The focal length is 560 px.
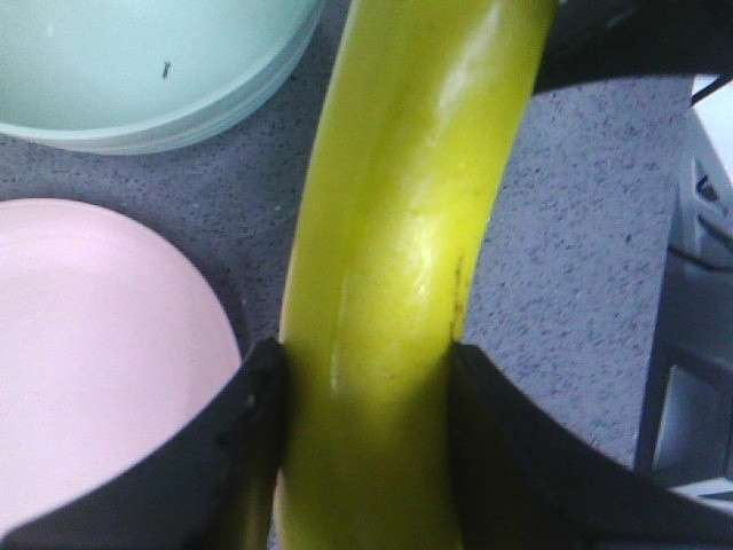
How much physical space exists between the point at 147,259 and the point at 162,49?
4.48 inches

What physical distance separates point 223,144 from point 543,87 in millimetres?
209

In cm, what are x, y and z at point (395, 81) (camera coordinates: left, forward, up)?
(-0.5, 10.6, 3.2)

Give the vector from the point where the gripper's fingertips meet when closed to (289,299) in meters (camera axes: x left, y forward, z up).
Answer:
(0.016, 0.001, 0.023)

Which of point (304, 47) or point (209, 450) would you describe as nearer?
point (209, 450)

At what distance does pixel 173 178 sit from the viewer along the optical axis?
299mm

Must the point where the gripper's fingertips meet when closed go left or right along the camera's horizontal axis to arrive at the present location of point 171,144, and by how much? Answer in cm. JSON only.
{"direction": "left", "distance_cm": 8.2}

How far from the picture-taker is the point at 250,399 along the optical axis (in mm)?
88

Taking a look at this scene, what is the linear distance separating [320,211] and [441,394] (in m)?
0.044

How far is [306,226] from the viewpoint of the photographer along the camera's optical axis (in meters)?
0.117

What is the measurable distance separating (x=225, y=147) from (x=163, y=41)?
0.210 ft

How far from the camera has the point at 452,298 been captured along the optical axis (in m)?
0.114

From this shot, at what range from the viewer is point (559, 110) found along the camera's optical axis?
1.021ft

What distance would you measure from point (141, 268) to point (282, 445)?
20.1cm

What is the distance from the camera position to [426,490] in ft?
0.354

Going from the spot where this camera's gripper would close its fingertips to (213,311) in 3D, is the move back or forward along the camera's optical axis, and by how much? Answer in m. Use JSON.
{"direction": "forward", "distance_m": 0.150}

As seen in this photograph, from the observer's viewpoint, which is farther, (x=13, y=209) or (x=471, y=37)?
(x=13, y=209)

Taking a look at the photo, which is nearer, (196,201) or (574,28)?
(574,28)

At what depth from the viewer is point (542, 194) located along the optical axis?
0.302 metres

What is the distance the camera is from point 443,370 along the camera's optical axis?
11.2 cm

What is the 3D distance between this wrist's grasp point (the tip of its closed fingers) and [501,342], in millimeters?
186

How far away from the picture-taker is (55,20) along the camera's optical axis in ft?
0.965

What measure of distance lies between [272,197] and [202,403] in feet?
0.357

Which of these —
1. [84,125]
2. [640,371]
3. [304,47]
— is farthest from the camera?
[640,371]

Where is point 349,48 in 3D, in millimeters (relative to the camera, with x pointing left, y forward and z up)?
(3, 114, 41)

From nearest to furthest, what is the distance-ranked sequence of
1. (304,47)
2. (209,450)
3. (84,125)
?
(209,450), (304,47), (84,125)

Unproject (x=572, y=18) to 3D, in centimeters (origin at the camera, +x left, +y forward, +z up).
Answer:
(-4.5, 12.4, 5.1)
